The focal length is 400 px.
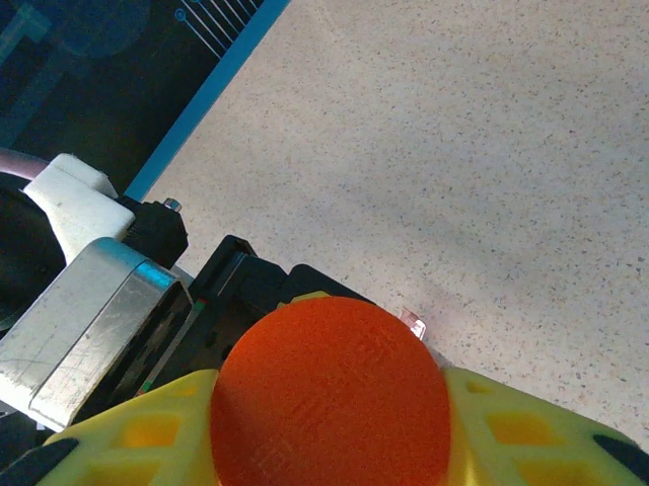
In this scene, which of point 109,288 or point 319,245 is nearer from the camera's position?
point 109,288

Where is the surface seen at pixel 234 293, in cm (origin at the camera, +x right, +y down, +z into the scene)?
(-3.6, 1.8, 15.8)

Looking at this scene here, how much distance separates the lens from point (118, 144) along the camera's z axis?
0.653 m

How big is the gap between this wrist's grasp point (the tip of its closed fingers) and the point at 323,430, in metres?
0.023

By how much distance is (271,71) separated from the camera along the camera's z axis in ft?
2.003

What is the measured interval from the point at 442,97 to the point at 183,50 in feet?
1.472

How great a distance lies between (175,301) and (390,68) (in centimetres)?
48.0

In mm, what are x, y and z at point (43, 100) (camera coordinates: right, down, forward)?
(-399, -207, 554)

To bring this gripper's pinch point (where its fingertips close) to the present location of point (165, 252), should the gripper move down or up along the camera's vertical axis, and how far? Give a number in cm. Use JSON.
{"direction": "up", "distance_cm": 3.3}

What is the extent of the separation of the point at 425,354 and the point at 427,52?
1.623 feet

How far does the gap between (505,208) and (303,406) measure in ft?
1.169

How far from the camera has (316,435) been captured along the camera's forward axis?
7.0cm

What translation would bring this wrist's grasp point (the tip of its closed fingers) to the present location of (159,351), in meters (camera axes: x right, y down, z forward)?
(-0.052, -0.003, 0.027)

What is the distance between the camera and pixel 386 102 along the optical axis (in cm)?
48.6

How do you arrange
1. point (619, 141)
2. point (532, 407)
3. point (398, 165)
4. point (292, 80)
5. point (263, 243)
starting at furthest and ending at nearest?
point (292, 80) → point (263, 243) → point (398, 165) → point (619, 141) → point (532, 407)

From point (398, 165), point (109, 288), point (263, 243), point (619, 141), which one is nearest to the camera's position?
point (109, 288)

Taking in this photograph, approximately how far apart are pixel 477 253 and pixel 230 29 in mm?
588

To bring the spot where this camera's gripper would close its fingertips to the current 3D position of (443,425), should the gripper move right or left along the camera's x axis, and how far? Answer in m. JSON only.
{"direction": "right", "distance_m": 0.020}

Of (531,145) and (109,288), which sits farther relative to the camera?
(531,145)

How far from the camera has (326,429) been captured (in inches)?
2.78

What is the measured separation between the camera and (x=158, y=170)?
665 mm

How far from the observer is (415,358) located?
7.8cm

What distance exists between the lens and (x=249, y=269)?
0.163 m

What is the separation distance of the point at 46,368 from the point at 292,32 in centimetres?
64.8

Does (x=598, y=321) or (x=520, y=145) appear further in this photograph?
(x=520, y=145)

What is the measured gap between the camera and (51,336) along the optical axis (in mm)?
85

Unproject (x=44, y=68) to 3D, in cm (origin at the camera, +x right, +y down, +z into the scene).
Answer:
(-38.6, -24.5, 53.8)
